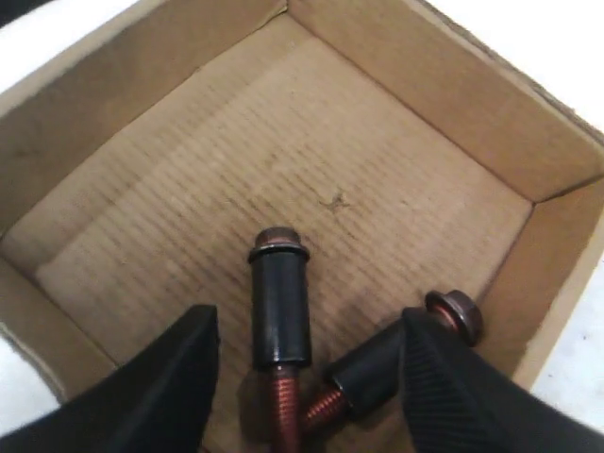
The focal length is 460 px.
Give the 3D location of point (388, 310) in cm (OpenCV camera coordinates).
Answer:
(3.0, 3.6, 16.2)

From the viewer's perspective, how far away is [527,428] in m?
0.068

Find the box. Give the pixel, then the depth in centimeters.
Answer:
[454,89], 17.7 centimeters

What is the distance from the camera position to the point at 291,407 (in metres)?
0.133

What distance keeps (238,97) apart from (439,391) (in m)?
0.133

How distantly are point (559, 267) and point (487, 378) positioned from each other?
0.076 m

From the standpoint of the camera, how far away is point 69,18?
0.611 ft

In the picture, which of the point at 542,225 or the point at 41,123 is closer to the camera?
the point at 41,123

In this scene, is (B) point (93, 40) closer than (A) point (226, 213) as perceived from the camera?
Yes

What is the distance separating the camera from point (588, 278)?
0.445 feet

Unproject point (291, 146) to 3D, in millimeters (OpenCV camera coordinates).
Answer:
(-5, -23, 180)

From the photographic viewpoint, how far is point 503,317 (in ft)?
0.485

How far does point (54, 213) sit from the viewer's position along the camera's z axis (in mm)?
156

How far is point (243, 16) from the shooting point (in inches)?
7.32

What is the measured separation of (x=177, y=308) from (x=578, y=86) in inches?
7.94

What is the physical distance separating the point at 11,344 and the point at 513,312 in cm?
13.7

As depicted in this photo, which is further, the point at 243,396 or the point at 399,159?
the point at 399,159

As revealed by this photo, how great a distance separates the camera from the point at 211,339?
0.360 ft
